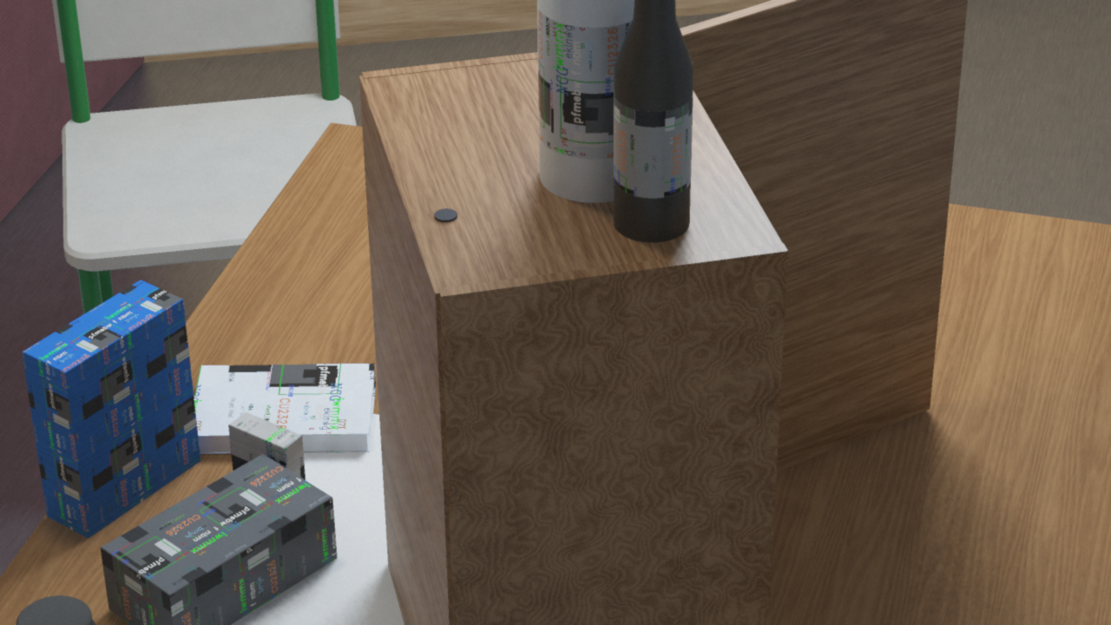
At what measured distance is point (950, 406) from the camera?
266.2 cm

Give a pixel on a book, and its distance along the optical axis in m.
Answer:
(289,404), 2.633 m

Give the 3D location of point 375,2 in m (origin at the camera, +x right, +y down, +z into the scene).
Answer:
(-0.358, -0.617, 4.909)

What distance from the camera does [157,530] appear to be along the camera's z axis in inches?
93.20

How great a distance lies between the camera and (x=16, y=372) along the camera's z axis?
3.996 m

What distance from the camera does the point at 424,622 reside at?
7.237 feet

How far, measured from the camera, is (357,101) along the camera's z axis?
4753 mm

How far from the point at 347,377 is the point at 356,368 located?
0.018 m

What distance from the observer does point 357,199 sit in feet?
9.965

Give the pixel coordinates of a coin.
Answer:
[445, 215]

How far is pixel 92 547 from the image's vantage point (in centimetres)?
247.3

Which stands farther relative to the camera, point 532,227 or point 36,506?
point 36,506

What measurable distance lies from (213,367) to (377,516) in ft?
0.990

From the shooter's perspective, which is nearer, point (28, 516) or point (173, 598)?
point (173, 598)

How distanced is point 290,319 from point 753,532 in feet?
3.012

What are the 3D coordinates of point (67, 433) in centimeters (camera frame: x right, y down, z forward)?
(-47.8, 11.9, 241.8)

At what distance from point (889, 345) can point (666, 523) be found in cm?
61.8

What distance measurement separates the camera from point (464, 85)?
212.8 cm

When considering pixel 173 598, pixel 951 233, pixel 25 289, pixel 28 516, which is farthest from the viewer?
pixel 25 289
